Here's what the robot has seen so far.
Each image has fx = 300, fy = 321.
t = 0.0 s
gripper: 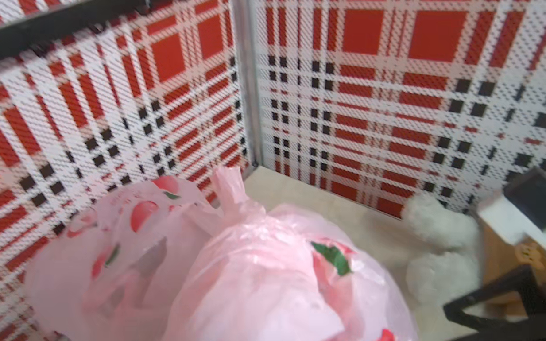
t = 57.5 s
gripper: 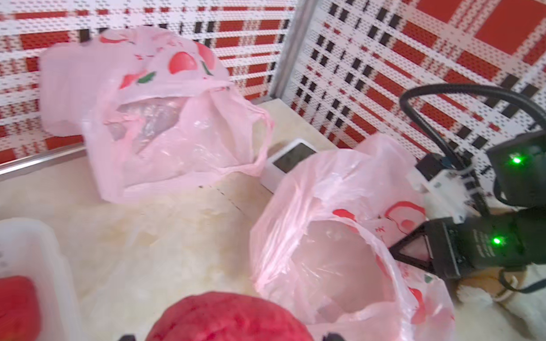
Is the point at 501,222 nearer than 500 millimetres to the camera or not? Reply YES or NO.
YES
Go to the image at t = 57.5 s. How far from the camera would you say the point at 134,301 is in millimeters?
roughly 359 millimetres
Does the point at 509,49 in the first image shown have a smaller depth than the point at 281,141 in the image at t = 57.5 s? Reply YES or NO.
YES
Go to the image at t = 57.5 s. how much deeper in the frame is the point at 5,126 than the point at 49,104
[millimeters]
roughly 69 millimetres
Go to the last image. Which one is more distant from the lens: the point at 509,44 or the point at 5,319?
the point at 509,44
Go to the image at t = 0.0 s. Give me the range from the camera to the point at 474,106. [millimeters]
roughly 528 millimetres
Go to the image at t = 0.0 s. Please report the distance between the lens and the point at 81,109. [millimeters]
roughly 415 millimetres
